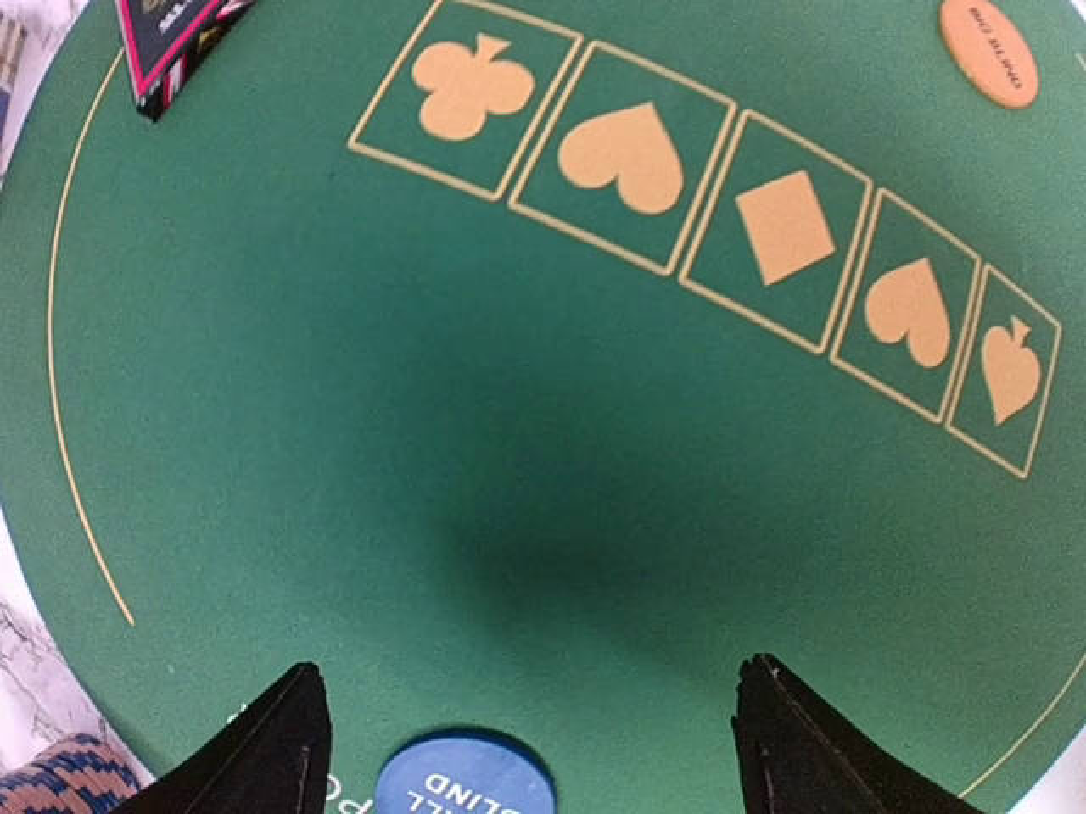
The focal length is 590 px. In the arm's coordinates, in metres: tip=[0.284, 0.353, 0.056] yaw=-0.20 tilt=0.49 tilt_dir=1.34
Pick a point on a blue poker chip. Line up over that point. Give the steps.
Blue poker chip: at (450, 772)
Spot straight below the gripper: (530, 624)
Error right in the picture ≈ -0.021 m
Error up in the picture ≈ -0.043 m
Picture right, in the arm's axes = (cos(yaw), sin(yaw)) = (cos(-0.20), sin(-0.20)) = (0.980, -0.199)
Picture up, in the arm's axes = (-sin(yaw), cos(yaw)) = (0.199, 0.980)
Move = error right × picture right + error up × picture up = -0.021 × (0.980, -0.199) + (-0.043) × (0.199, 0.980) = (-0.029, -0.038) m
Goal = tip + move = (0.284, 0.353) + (-0.029, -0.038) = (0.255, 0.315) m
Distance to move = √((-0.029)² + (-0.038)²) = 0.048 m
Lined up before moving (within 0.02 m)? 0.048 ≥ 0.02, so no
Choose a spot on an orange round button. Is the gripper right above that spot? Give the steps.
Orange round button: at (971, 34)
Spot straight below the gripper: (530, 624)
Error right in the picture ≈ 0.161 m
Error up in the picture ≈ 0.186 m
Picture right, in the arm's axes = (cos(yaw), sin(yaw)) = (cos(-0.20), sin(-0.20)) = (0.980, -0.199)
Picture up, in the arm's axes = (-sin(yaw), cos(yaw)) = (0.199, 0.980)
Move = error right × picture right + error up × picture up = 0.161 × (0.980, -0.199) + 0.186 × (0.199, 0.980) = (0.195, 0.150) m
Goal = tip + move = (0.284, 0.353) + (0.195, 0.150) = (0.479, 0.503) m
Distance to move = √(0.195² + 0.150²) = 0.246 m
Lined up (within 0.02 m)? 0.246 ≥ 0.02, so no
